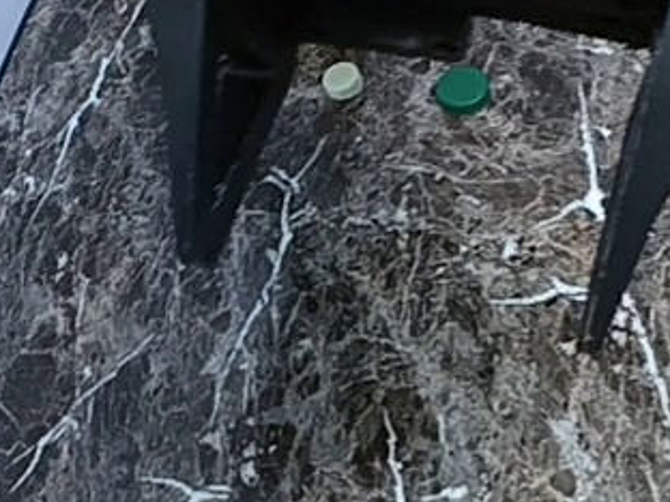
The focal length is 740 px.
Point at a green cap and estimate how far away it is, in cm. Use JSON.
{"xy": [460, 91], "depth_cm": 52.0}
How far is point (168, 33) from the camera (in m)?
0.15
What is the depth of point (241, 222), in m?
0.54
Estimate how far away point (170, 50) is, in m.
0.15
